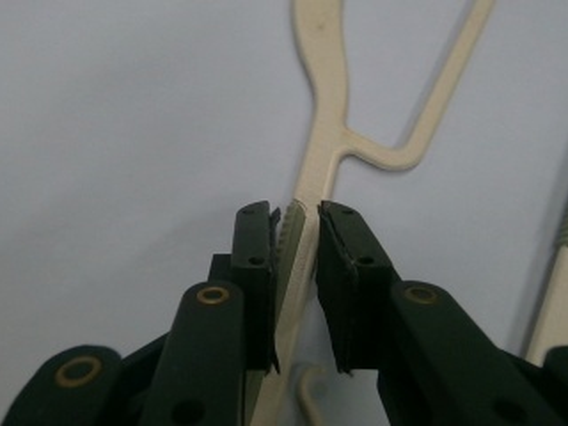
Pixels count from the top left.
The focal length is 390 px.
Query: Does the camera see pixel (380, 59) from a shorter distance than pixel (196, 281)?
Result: Nope
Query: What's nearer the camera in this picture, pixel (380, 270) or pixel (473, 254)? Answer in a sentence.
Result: Of pixel (380, 270) and pixel (473, 254), the shallower in depth is pixel (380, 270).
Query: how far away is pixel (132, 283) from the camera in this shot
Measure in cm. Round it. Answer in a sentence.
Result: Pixel (132, 283) has a depth from the camera of 10cm.
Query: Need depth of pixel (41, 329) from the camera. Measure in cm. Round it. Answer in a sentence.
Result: The picture puts pixel (41, 329) at a depth of 10cm.
